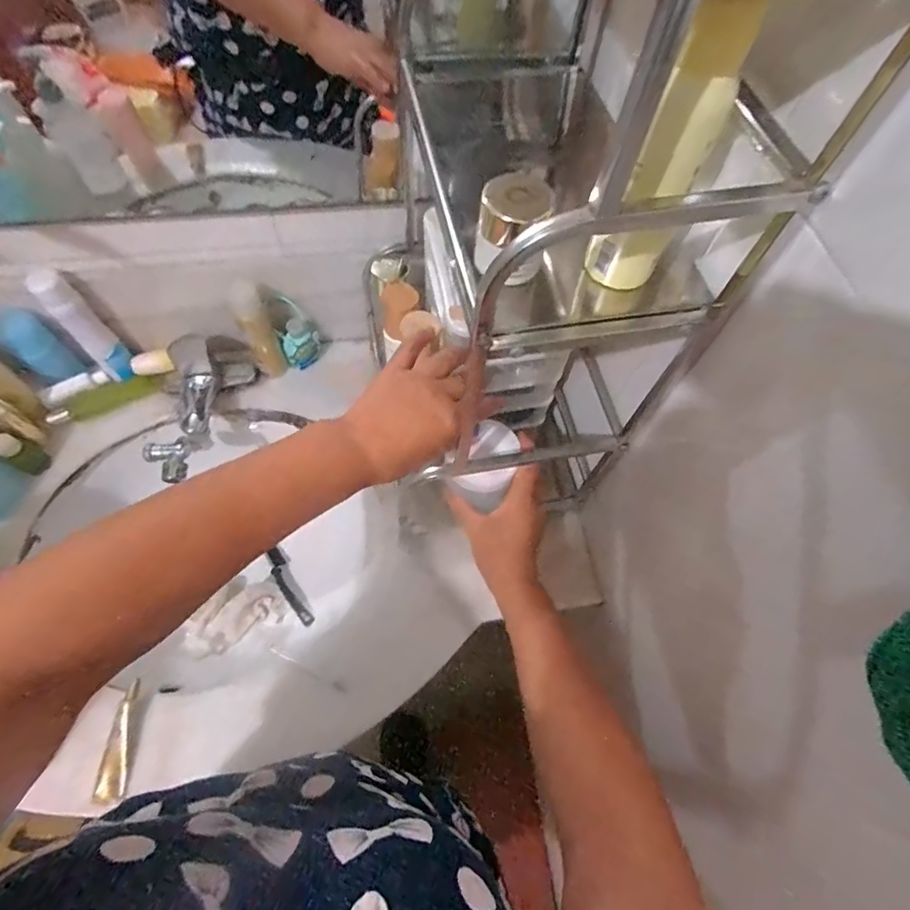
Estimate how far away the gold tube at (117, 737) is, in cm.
47.7
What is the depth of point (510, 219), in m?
0.27
